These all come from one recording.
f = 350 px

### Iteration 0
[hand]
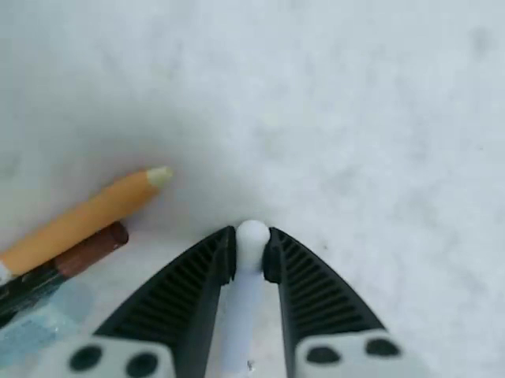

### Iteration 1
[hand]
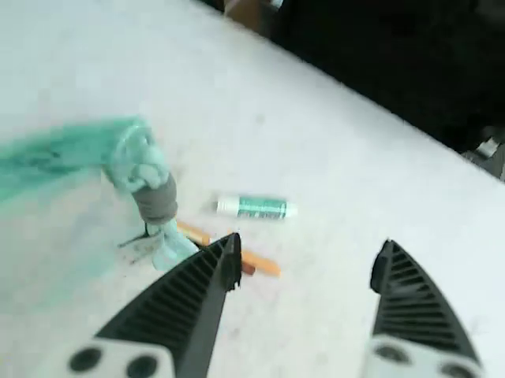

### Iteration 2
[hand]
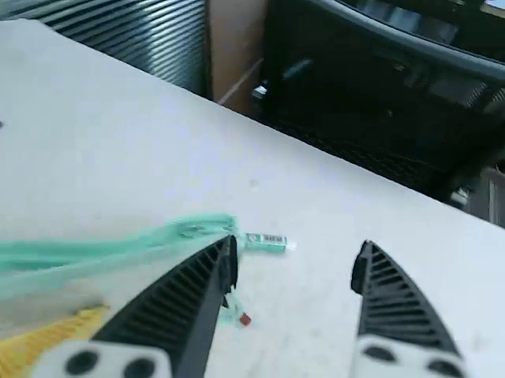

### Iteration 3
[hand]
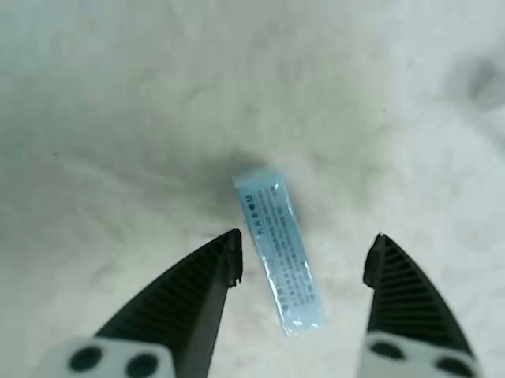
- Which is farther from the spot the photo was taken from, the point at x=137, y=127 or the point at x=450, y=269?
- The point at x=450, y=269.
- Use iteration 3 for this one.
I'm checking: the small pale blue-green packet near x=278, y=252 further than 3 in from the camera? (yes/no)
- Yes
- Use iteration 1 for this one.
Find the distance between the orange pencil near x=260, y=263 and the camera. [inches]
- Depth: 13.3 in.
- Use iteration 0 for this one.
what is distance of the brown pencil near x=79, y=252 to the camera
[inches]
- Depth: 5.0 in.
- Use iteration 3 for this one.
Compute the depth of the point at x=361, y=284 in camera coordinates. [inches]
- Its depth is about 6.1 in.
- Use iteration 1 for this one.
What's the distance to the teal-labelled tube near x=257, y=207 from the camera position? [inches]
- About 13.9 in from the camera.
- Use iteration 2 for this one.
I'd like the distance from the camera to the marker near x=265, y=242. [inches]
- Somewhere near 16.0 in.
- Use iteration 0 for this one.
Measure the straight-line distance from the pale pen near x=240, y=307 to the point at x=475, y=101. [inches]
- ~4.3 in
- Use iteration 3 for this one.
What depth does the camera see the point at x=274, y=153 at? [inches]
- Close to 5.4 in.
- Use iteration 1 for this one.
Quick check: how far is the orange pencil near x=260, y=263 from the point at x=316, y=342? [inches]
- Close to 3.4 in.
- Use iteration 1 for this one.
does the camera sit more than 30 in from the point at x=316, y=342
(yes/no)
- No
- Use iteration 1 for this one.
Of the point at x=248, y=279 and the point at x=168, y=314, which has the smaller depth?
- The point at x=168, y=314, by the look of it.
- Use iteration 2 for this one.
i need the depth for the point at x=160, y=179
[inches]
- Depth: 18.2 in.
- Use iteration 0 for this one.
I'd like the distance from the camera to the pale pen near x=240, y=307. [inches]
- Maybe 5.5 in.
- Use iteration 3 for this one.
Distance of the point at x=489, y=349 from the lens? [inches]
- Roughly 6.7 in from the viewpoint.
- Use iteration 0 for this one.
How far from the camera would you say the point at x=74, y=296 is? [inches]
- About 5.6 in.
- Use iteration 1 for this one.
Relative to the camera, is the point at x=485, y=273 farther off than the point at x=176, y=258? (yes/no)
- Yes
